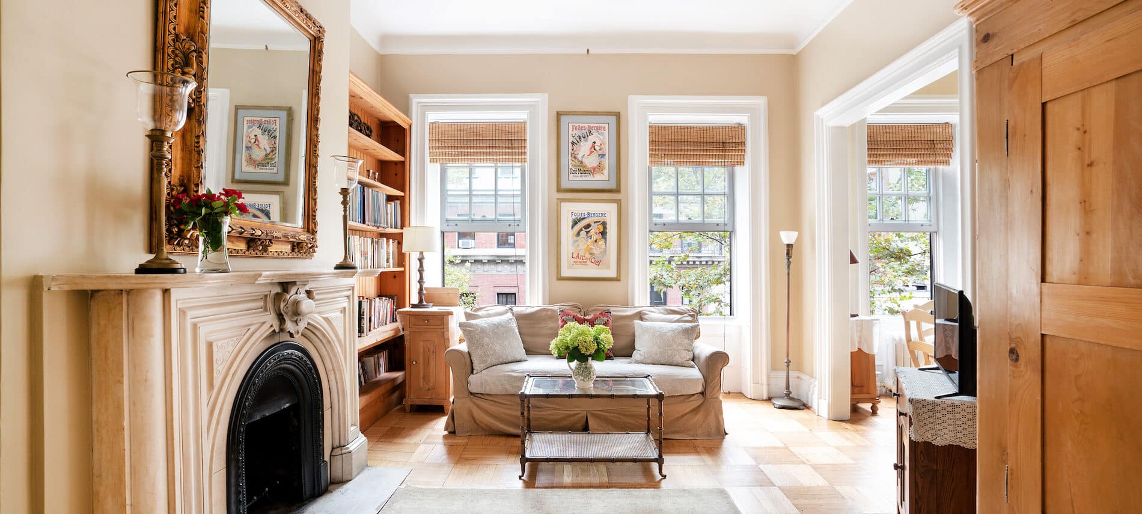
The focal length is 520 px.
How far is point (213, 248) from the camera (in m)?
1.826
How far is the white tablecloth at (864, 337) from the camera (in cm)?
418.8
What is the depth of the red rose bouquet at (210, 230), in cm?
178.9
